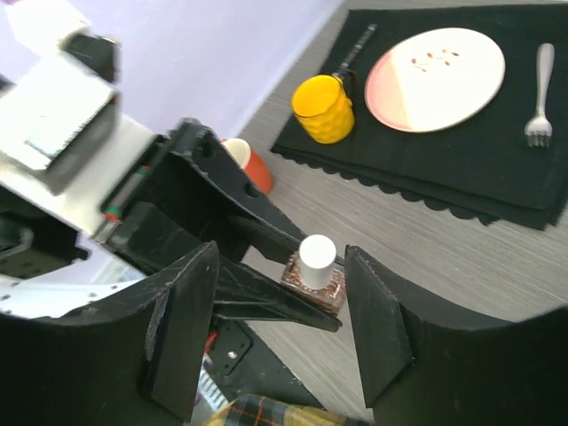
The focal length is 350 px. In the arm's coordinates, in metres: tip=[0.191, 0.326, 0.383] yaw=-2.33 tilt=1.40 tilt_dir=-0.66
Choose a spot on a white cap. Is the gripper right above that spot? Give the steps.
White cap: at (318, 252)
Spot straight below the gripper: (298, 268)
Error right in the image ≈ 0.016 m
Error up in the image ≈ 0.000 m
Image right, in the arm's axes = (cos(yaw), sin(yaw)) = (cos(-2.33), sin(-2.33)) = (-0.688, -0.725)
Image up, in the arm's axes = (-sin(yaw), cos(yaw)) = (0.725, -0.688)
Move = error right · image right + error up · image up = 0.016 · (-0.688, -0.725) + 0.000 · (0.725, -0.688) = (-0.011, -0.012) m
Target = tip + move = (0.191, 0.326) + (-0.011, -0.012) = (0.180, 0.314) m
Length of the move = √((-0.011)² + (-0.012)²) = 0.016 m
Lined up (within 0.02 m)? 0.016 < 0.02, so yes
